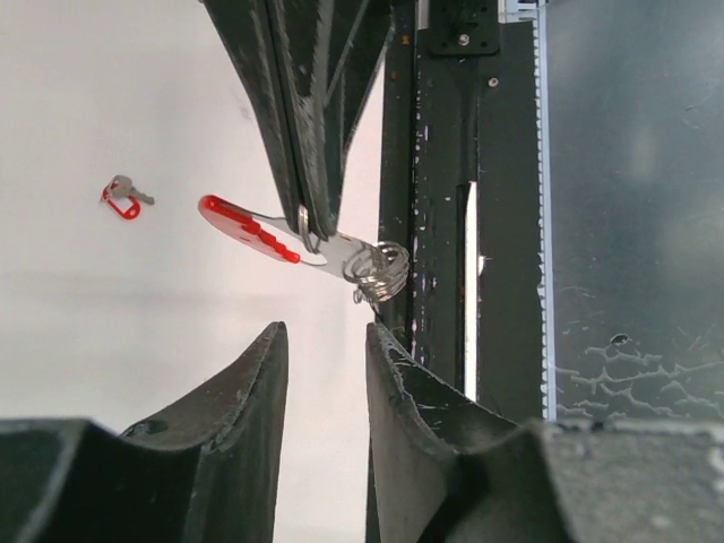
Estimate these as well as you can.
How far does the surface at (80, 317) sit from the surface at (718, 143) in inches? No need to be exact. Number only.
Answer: 25
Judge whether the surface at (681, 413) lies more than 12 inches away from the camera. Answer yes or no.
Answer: yes
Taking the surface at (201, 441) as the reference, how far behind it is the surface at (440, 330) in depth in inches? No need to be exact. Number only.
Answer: 16
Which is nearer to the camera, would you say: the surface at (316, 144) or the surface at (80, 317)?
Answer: surface at (316, 144)
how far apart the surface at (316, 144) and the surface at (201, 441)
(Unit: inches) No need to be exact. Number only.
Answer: 4
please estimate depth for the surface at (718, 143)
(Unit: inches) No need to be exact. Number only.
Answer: 19
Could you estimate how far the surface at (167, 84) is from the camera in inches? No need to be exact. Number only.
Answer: 20
